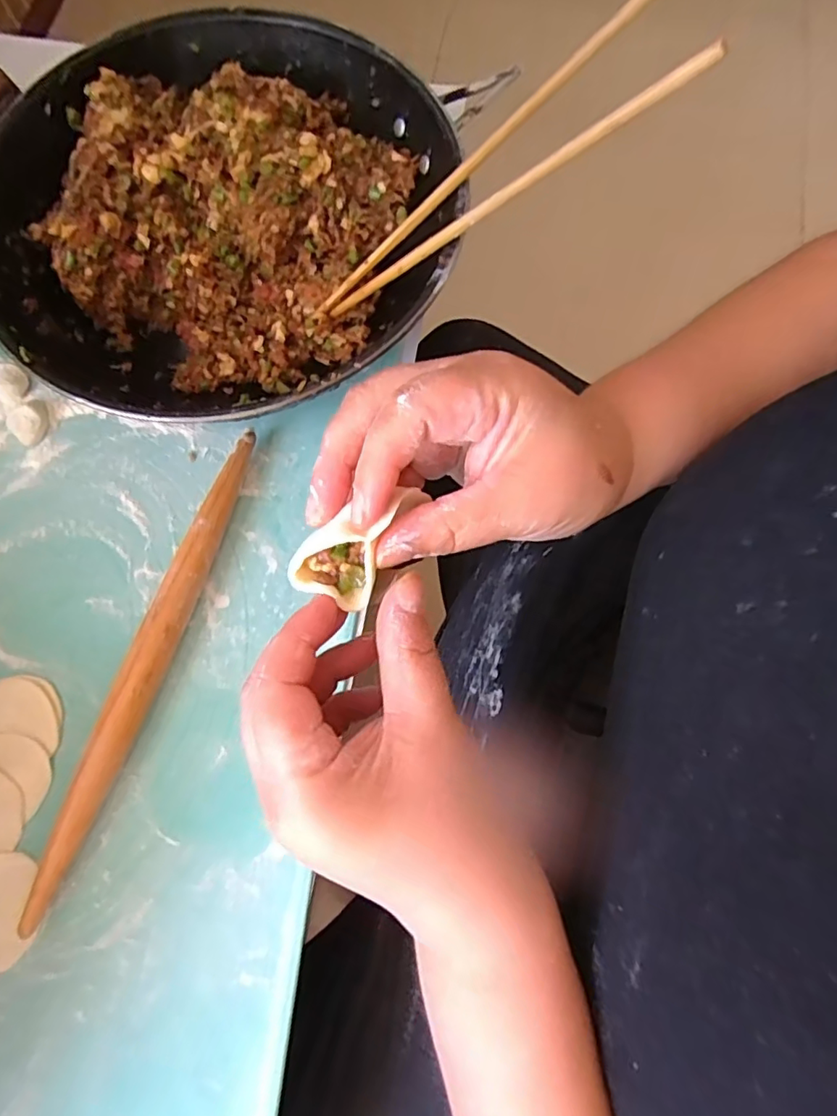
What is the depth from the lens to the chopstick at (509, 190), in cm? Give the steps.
Edge pixels: (331, 313), (724, 47)
Real size parallel to the image plane ≈ 26.9 cm
Size in pixels = √((724 - 331)² + (313 - 47)²) = 475 px
Focal length ≈ 560 px
Depth = focal length · real size / size in pixels = 560 · 26.9 / 475 = 31.7 cm
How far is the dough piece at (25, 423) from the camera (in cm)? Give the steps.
Edge pixels: (28, 400), (28, 447)
Real size parallel to the image plane ≈ 3.5 cm
Size in pixels = 447 - 400 = 47 px
Depth = focal length · real size / size in pixels = 560 · 3.5 / 47 = 41.7 cm
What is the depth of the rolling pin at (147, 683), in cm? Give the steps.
Edge pixels: (254, 432), (18, 937)
Real size parallel to the image plane ≈ 35.6 cm
Size in pixels = √((254 - 18)² + (937 - 432)²) = 557 px
Depth = focal length · real size / size in pixels = 560 · 35.6 / 557 = 35.8 cm
